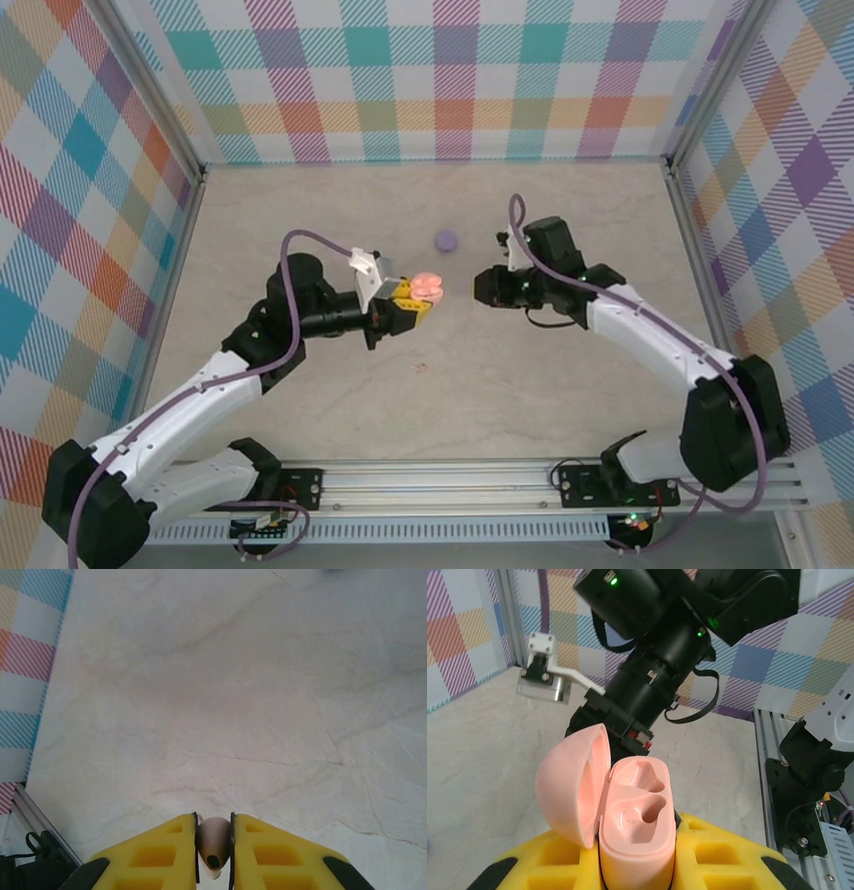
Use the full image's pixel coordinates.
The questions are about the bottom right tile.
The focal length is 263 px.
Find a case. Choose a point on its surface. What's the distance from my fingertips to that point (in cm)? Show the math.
Where the fingertips would meet: pixel (638, 829), depth ≈ 9.3 cm
Case: pixel (637, 830), depth ≈ 7.0 cm
Forward = object depth − fingertip depth = 7.0 − 9.3 = -2.3 cm
Right of the fingertips ≈ -0.1 cm
Down from the fingertips ≈ -0.8 cm
Distance = √(forward² + right² + down²) = √((-2.3)² + (-0.1)² + (-0.8)²) = 2.4 cm
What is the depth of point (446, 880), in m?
0.32
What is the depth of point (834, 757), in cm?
35.8
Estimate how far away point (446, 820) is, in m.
0.38
